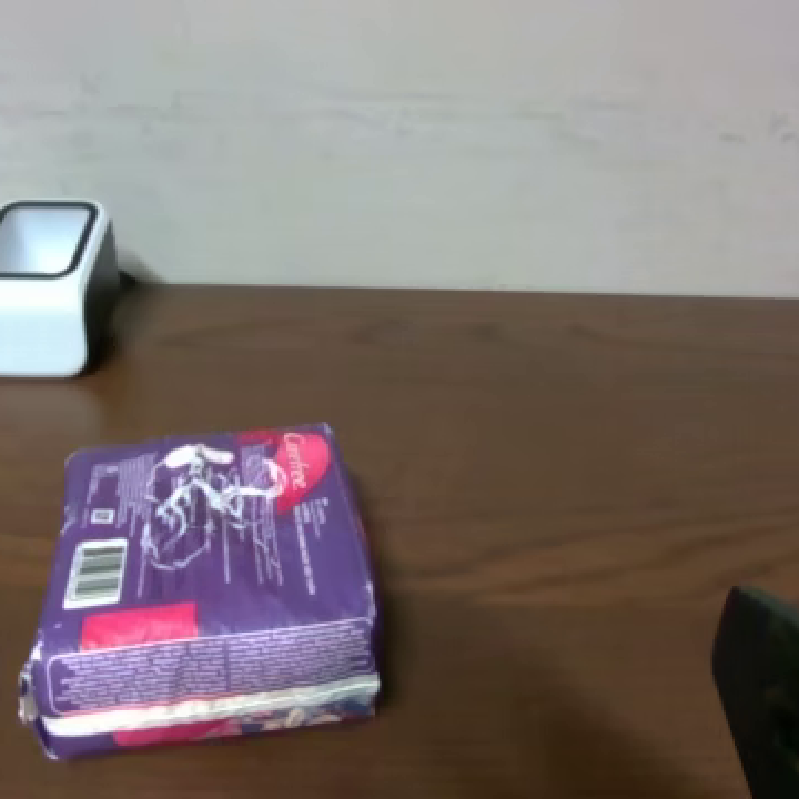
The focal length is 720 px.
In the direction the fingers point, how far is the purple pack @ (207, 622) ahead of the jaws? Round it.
0.10 metres.

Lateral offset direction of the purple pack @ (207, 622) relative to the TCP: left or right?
Left.

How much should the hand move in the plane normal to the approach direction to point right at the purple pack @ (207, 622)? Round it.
0.04 metres left and 0.09 metres down.

